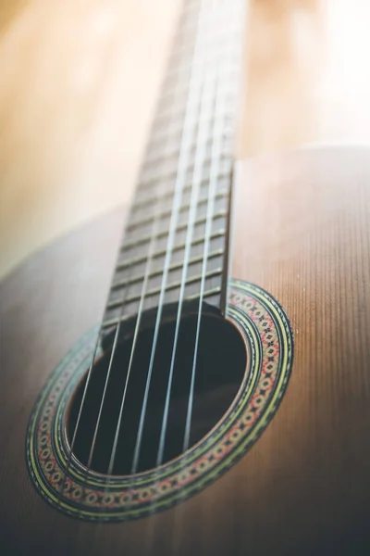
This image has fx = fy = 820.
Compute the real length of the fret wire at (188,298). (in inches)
I'd say 2.4 inches.
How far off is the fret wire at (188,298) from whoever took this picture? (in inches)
Close to 15.3 inches.
